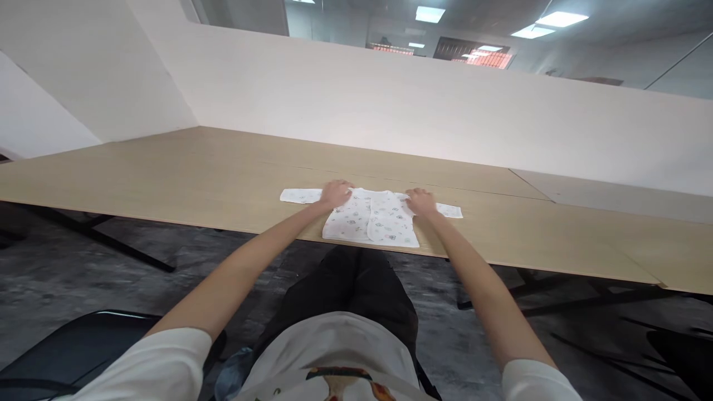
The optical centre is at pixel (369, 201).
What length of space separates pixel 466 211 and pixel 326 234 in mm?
465

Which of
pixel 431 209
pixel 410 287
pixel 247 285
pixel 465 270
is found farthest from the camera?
pixel 410 287

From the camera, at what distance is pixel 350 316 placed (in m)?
0.39

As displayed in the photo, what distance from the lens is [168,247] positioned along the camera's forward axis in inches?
39.91

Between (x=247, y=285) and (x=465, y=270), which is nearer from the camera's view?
(x=247, y=285)

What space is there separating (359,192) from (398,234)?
23.1 cm

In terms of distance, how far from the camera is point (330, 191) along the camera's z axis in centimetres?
44.7

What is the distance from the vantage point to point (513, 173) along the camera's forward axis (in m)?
1.02

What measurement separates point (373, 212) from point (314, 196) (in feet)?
0.65

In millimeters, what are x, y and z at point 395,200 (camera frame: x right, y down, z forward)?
(87, -4, 583)

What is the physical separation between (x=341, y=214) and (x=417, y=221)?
0.22 m

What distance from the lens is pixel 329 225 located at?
44.8 centimetres

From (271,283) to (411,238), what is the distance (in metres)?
0.90

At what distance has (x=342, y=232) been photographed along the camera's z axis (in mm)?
435

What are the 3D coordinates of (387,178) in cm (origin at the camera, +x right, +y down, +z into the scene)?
(7.1, -12.4, 71.1)

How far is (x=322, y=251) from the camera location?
109.1cm

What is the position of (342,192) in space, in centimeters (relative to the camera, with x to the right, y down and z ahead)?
(-7.2, -3.0, 44.9)

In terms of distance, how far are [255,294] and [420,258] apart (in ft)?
3.28

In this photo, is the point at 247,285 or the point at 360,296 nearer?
the point at 247,285

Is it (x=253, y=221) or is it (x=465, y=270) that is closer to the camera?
(x=465, y=270)

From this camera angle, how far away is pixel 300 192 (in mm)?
550

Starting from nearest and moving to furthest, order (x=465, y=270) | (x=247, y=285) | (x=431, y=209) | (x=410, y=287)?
(x=247, y=285), (x=465, y=270), (x=431, y=209), (x=410, y=287)

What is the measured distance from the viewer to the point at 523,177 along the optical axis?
98.8 cm
